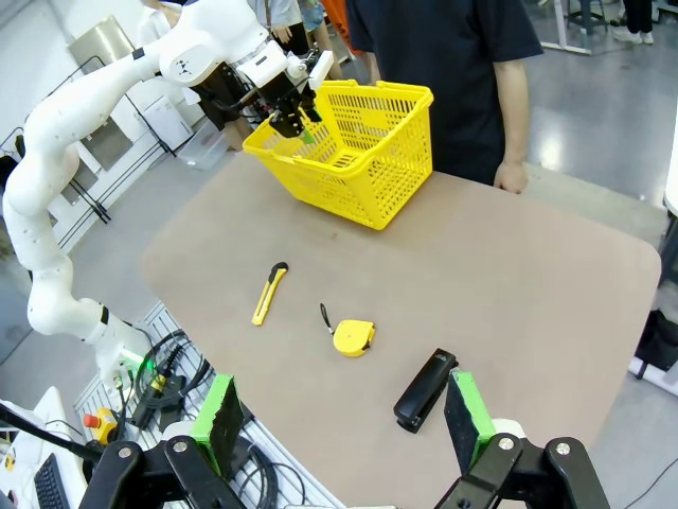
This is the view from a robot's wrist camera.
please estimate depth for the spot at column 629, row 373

Roughly 1096mm

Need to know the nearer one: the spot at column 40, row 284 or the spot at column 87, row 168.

The spot at column 40, row 284

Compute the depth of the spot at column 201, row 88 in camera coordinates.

Roughly 2077mm

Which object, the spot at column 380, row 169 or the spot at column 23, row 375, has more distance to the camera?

The spot at column 23, row 375

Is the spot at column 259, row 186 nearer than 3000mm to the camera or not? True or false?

True

